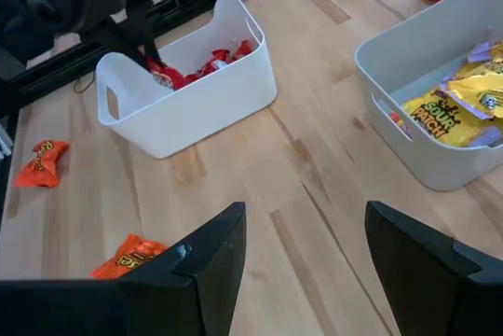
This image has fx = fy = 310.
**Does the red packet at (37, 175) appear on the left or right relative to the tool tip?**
It's left for the red packet at (37, 175).

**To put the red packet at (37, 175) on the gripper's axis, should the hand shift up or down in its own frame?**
In the gripper's own frame, pointing straight at the red packet at (37, 175) requires the gripper to move down.

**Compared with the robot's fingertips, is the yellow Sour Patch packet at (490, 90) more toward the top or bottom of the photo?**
The yellow Sour Patch packet at (490, 90) is nearer the top of the photo than the robot's fingertips.

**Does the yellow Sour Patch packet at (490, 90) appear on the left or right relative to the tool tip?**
It's right for the yellow Sour Patch packet at (490, 90).

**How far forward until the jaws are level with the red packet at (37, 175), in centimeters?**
About 26.4 centimeters, forward only.

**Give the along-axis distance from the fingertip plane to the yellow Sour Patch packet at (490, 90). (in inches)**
6.2 inches.

